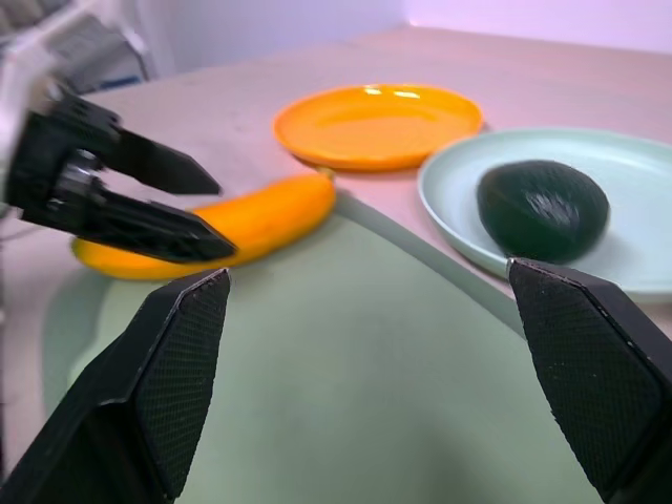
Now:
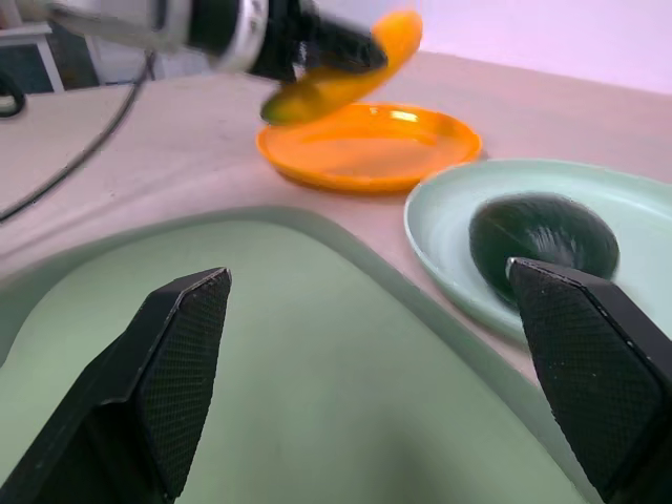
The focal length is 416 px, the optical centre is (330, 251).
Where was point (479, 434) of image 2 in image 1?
[499, 365]
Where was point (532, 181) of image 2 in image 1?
[534, 147]
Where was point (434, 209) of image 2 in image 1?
[444, 180]
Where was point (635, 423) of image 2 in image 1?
on the gripper
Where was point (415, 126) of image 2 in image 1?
[419, 103]
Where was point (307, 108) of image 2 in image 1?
moved
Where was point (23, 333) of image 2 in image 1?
[95, 314]
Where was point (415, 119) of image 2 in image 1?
[418, 97]
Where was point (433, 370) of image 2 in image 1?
[455, 317]
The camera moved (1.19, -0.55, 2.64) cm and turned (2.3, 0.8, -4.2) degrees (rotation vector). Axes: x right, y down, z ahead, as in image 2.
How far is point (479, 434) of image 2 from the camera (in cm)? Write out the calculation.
Same point in image 1: (499, 365)
Lens distortion: small
Without the rotation = (499, 365) rotated by (-2.3, -0.8, 4.2) degrees = (485, 394)
Disparity in y = 394 - 434 = -40 px
Pixels from centre = 394 - 251 = 143 px
Depth = (focal length × move down - pixels from centre × move ahead) / disparity = (416 × (-0.55) - 143 × 2.64) / (-40) = (-228.8 - 377.52) / (-40) = -606.32 / (-40) = 15.2 cm
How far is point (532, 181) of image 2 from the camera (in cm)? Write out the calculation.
Same point in image 1: (534, 147)
Lens distortion: small
Without the rotation = (534, 147) rotated by (-2.3, -0.8, 4.2) degrees = (532, 180)
Disparity in y = 180 - 181 = -1 px, too small to triangulate
Estimated depth ≈ 30.6 cm
